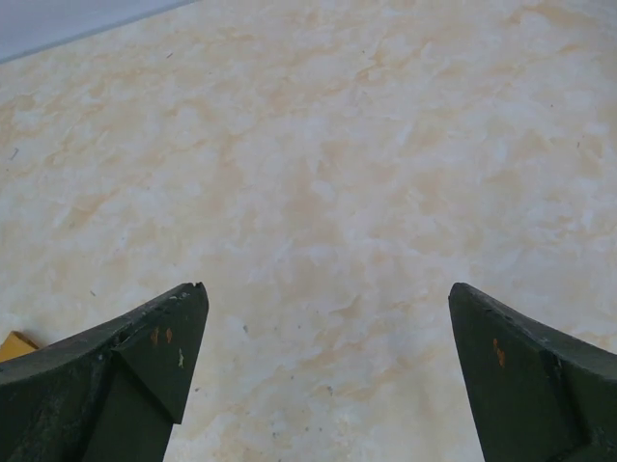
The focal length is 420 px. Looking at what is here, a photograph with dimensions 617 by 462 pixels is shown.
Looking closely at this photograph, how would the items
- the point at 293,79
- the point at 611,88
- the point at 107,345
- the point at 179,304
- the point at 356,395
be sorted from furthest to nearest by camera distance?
1. the point at 293,79
2. the point at 611,88
3. the point at 356,395
4. the point at 179,304
5. the point at 107,345

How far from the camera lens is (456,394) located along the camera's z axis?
282mm

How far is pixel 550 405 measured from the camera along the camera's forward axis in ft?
0.252

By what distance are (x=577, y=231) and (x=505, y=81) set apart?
0.491 feet

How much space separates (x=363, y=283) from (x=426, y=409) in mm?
102

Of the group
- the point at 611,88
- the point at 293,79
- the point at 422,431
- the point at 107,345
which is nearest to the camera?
the point at 107,345

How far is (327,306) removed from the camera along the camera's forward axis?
12.97 inches

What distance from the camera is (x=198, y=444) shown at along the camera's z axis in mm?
318

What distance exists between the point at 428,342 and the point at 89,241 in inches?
13.01

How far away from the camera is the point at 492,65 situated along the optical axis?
0.370 m

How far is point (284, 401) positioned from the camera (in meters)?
0.312

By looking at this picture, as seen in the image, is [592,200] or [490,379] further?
[592,200]

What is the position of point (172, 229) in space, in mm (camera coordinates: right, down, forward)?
(-126, -2, 397)

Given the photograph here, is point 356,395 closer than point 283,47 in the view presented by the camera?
Yes

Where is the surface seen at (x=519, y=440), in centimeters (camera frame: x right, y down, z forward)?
(4.8, 4.8, 9.1)

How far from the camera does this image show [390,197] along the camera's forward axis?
0.349m

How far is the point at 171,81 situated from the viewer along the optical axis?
1.542 feet

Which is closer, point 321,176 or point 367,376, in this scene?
point 367,376

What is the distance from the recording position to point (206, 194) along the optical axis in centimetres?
40.1

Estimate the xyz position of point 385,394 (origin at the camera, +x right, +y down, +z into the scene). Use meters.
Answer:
(0.055, 0.117, 0.294)

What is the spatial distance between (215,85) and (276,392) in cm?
31.6

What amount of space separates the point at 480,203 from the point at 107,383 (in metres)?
0.302

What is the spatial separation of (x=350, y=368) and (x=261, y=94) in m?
0.282
